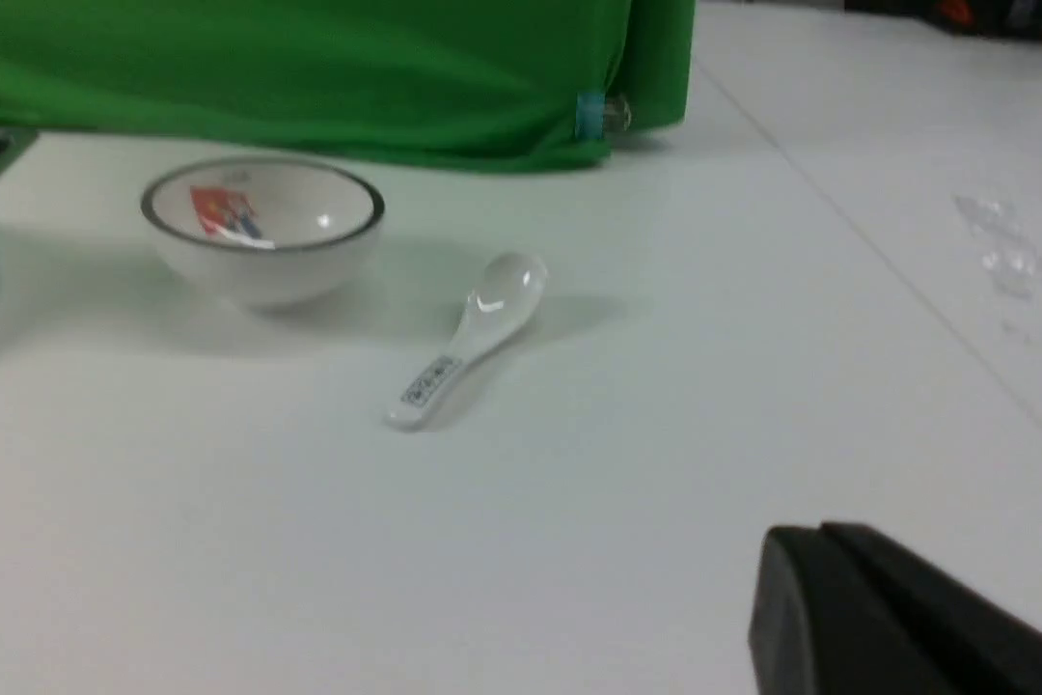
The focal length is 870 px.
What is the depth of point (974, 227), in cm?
60.8
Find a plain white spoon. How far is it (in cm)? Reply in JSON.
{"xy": [503, 300], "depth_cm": 43.3}
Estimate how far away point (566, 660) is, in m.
0.273
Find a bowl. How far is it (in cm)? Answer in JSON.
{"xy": [266, 220], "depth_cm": 45.2}
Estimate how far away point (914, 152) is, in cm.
72.6
